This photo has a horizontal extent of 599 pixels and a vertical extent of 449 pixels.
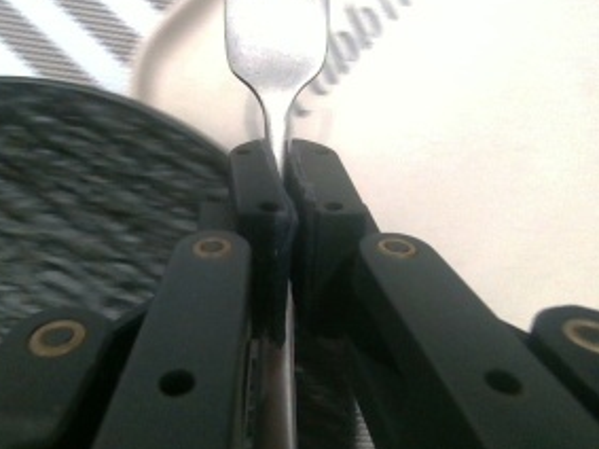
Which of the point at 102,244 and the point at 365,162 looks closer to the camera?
the point at 102,244

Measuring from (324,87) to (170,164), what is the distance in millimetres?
67

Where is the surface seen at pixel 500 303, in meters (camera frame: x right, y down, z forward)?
(0.075, 0.030, 0.183)

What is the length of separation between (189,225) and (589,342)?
0.345ft

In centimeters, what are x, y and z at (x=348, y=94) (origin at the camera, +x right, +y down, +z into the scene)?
(1.8, -4.8, 17.3)

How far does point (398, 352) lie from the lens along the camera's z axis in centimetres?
6.7

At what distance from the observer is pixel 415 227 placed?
0.578 feet

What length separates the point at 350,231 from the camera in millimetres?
86

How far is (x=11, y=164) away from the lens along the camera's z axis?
0.422 feet

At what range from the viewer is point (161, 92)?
6.15 inches

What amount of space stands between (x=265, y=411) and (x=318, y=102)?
0.372 feet

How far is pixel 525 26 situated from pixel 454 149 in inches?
2.32

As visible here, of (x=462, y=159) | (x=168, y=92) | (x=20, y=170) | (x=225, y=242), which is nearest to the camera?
(x=225, y=242)

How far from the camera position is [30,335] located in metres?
0.060

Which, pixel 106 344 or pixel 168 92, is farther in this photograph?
pixel 168 92

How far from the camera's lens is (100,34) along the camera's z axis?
15.5cm

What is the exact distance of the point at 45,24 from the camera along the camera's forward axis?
0.492 ft
